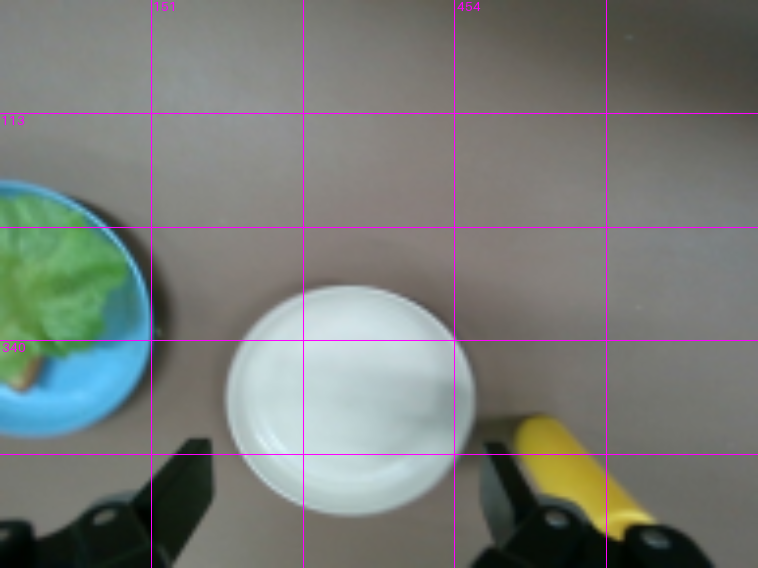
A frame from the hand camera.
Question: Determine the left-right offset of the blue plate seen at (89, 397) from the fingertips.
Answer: Left 0.227 m

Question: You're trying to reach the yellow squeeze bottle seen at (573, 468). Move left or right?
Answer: Right

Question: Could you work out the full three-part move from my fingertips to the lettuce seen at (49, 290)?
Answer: Left 0.234 m, up 0.036 m and forward 0.180 m

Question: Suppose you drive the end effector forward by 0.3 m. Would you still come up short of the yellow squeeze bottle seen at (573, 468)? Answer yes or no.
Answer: No

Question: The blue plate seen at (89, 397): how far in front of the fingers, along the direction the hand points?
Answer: About 0.206 m

